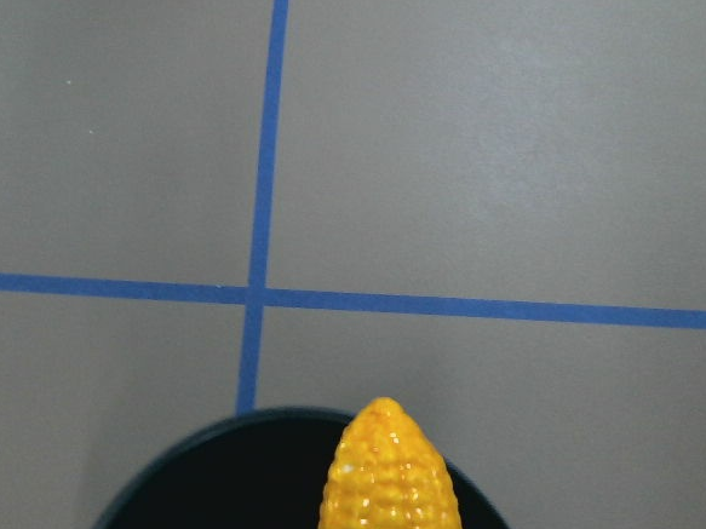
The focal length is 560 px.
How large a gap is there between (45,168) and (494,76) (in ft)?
0.818

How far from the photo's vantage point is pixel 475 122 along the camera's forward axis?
11.99 inches

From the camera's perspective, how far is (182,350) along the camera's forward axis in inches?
10.78

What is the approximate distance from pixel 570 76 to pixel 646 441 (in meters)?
0.196

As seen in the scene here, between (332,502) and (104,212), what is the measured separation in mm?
204

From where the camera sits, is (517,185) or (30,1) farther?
(30,1)

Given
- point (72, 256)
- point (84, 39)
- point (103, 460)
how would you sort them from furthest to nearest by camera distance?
point (84, 39), point (72, 256), point (103, 460)

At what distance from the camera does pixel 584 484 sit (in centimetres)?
26.8

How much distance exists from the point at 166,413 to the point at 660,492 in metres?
0.239

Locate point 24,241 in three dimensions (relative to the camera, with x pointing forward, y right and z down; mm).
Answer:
(285, -169, -12)

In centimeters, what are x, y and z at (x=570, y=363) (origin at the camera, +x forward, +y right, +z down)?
(27.9, 10.8, 4.9)

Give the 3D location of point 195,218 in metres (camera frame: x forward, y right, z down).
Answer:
(0.289, -0.082, -0.024)

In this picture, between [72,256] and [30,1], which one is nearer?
[72,256]

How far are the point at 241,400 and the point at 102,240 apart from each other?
11.0 centimetres

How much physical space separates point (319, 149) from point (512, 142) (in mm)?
104

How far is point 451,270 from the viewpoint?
0.287 m

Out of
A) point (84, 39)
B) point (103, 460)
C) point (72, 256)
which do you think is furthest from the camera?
point (84, 39)

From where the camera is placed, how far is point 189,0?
0.321 meters

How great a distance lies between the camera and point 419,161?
29.8 centimetres

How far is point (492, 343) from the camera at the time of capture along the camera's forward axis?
0.280 m

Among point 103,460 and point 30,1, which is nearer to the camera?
point 103,460

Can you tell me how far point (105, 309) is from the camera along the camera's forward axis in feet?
0.915

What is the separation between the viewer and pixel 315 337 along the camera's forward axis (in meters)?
0.276
